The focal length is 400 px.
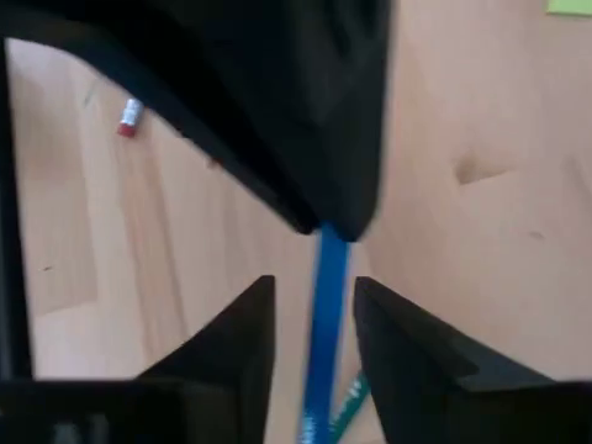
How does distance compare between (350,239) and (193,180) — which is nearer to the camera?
(350,239)

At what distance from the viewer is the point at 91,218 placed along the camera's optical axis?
219mm

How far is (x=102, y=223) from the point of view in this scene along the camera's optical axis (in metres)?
0.217

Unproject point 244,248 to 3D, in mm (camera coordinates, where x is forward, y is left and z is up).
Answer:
(197, 25, -13)

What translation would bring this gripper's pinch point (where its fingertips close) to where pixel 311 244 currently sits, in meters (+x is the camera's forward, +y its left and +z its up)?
(0.081, -0.001, 0.007)

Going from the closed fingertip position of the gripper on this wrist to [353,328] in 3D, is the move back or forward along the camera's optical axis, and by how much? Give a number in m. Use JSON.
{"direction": "forward", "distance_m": 0.071}

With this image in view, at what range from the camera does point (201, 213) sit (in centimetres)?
20.5

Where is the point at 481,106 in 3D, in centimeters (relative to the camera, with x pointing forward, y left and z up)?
(18.4, -8.4, 5.2)

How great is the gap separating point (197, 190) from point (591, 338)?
7.28 inches

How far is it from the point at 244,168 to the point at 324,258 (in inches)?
1.15

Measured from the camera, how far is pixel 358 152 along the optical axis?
7.2cm

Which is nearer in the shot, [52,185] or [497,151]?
[497,151]

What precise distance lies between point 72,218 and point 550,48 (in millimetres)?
256

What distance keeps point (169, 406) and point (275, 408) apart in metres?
0.164

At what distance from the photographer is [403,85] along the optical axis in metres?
0.193

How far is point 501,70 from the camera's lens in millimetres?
184

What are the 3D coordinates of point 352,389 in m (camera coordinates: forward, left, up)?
(0.176, -0.024, -0.073)

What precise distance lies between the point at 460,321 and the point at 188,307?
0.127 meters

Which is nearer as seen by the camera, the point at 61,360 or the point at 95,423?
the point at 95,423

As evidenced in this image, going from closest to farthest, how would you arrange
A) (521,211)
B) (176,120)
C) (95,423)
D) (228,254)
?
(95,423) → (176,120) → (521,211) → (228,254)

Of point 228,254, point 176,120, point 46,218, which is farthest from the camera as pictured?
point 46,218

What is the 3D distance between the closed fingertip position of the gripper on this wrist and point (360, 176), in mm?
43

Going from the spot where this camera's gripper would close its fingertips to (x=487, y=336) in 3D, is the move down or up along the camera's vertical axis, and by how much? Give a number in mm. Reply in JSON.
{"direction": "down", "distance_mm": 30}

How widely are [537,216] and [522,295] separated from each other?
0.034 m

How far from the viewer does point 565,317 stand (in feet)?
0.539

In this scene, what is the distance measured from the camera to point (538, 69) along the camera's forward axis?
18.1cm

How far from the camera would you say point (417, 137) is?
188 millimetres
